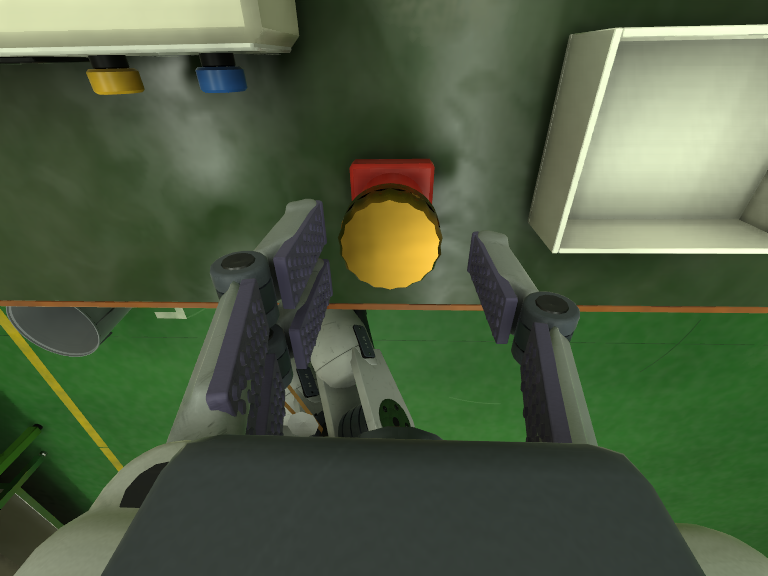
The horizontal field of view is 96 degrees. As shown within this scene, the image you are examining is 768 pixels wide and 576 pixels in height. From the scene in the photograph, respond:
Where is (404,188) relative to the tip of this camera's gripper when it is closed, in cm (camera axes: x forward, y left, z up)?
(1.3, -0.3, 3.5)

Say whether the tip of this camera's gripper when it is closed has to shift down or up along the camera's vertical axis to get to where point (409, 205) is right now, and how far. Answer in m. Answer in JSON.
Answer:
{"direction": "up", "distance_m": 0.026}

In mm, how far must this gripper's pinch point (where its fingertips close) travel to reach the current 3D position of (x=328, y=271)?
34

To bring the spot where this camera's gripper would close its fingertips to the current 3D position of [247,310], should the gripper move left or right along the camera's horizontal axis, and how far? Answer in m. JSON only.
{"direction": "left", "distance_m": 0.035}

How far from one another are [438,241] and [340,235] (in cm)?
4.1

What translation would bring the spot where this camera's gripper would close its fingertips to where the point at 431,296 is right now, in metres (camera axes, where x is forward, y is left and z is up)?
(0.105, -0.027, -0.012)

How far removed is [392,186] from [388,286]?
1.72 inches

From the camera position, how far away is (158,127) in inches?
7.25

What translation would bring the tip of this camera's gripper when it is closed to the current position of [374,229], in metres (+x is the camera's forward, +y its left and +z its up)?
(0.010, 0.009, 0.017)

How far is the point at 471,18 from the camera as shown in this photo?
154 mm

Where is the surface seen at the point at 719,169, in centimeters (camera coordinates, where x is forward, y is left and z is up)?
(18.3, -17.7, 6.3)

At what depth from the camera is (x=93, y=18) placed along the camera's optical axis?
106 millimetres

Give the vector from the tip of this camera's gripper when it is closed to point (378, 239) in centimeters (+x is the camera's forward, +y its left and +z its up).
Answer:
(1.2, 0.8, 1.4)

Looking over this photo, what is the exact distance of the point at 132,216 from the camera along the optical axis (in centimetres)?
21.3

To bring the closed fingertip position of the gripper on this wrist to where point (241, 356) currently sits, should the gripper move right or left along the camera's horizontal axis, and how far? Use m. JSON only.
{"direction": "left", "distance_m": 0.033}

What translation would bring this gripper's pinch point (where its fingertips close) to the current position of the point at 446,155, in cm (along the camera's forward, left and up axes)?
(5.4, -2.8, 6.5)

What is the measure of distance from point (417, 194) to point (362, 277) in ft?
0.141

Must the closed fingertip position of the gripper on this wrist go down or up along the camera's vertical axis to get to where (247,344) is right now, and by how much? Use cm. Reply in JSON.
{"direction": "down", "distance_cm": 1.8}

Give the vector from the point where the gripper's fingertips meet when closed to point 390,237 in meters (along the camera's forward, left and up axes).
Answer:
(0.012, 0.003, 0.014)

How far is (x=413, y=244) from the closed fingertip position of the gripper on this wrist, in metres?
0.019
